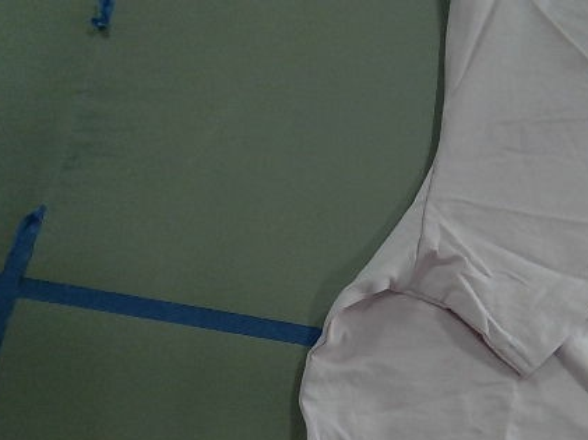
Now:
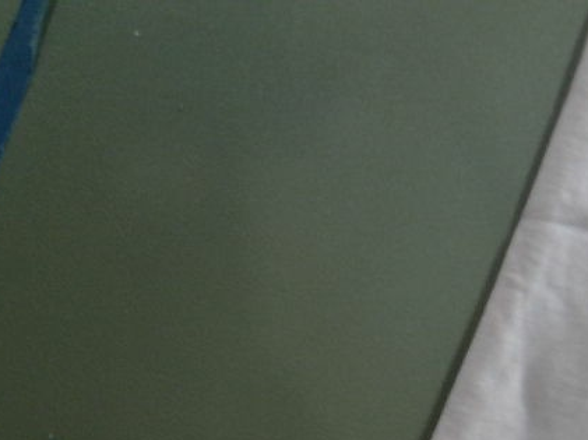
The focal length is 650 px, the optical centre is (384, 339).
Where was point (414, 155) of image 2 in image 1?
out of view
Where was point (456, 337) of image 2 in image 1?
out of view
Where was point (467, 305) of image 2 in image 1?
out of view
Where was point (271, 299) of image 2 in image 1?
out of view
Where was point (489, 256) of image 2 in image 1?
out of view
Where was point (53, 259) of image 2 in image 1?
out of view
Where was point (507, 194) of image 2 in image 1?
out of view
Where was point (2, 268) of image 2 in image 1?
out of view
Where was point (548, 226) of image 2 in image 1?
out of view
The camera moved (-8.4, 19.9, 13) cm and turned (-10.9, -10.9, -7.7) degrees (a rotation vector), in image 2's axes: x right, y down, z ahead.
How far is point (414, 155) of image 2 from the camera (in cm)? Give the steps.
In image 1: out of view, so can't triangulate
Depth by eye ~ 16.0 cm
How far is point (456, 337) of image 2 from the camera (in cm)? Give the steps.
In image 1: out of view, so can't triangulate
Depth by eye ~ 15.5 cm
